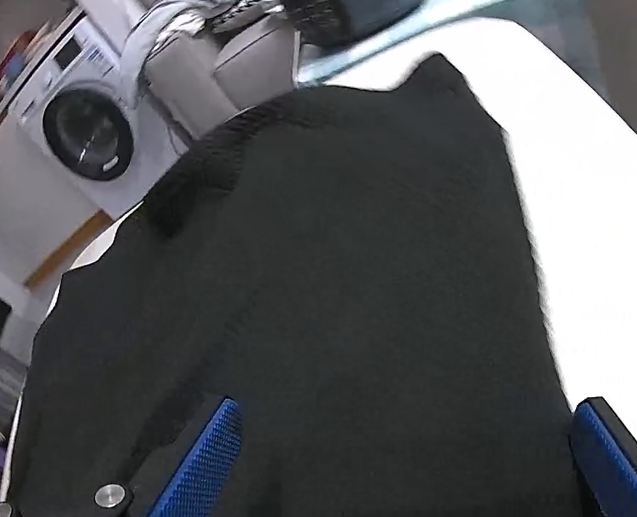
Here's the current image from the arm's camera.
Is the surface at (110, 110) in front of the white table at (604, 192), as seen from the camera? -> No.
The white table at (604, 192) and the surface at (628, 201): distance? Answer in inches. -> 0.6 inches.
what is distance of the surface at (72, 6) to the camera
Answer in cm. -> 172.2 centimetres.
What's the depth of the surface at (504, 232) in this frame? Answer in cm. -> 19.2 centimetres.
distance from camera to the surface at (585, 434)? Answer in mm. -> 94 millimetres.
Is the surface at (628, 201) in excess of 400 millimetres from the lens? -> No.
